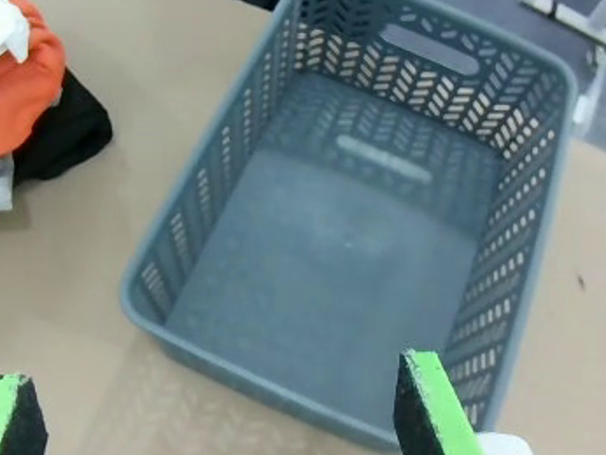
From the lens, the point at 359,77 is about 54.3 cm away.
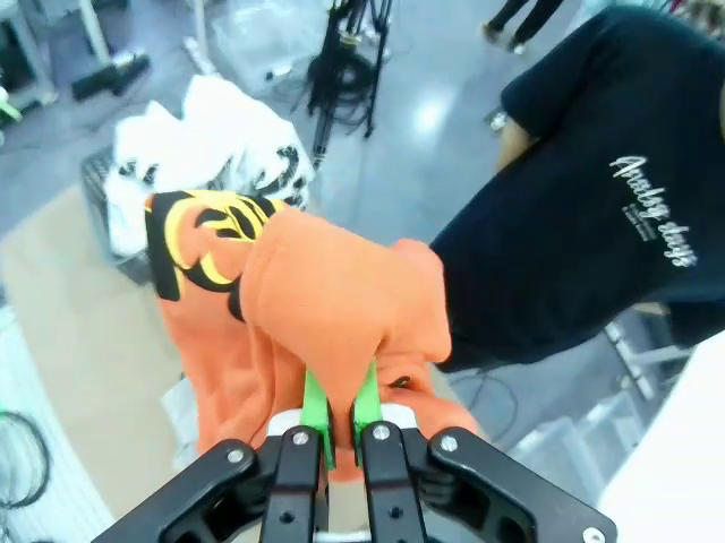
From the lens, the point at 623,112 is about 38.0 cm away.
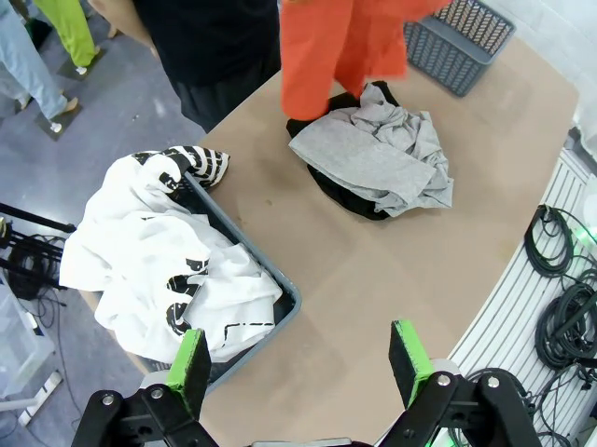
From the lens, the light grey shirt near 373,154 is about 50.9 cm away.
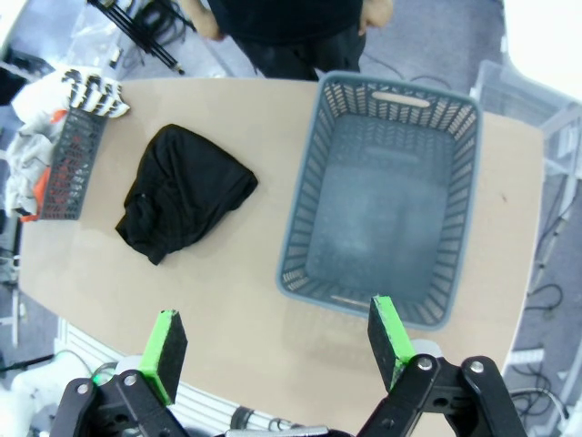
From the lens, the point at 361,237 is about 50.9 cm away.
